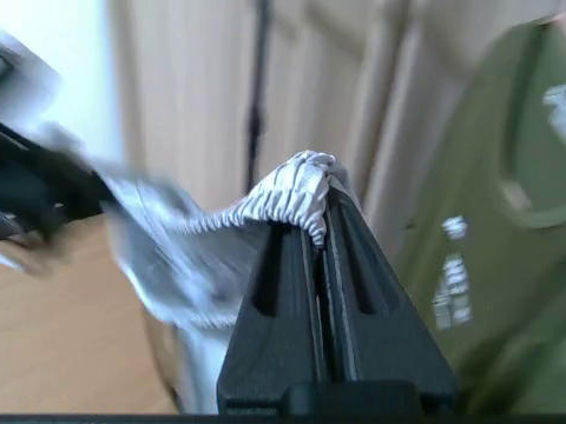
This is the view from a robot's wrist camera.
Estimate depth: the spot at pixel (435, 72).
20.2 inches
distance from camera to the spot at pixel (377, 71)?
23.5 inches
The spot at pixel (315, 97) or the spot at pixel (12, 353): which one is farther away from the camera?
the spot at pixel (12, 353)
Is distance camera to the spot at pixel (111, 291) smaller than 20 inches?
no
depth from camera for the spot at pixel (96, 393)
40.5 inches
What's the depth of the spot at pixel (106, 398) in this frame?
40.2 inches
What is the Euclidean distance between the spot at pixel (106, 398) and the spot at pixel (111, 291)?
17.0 inches
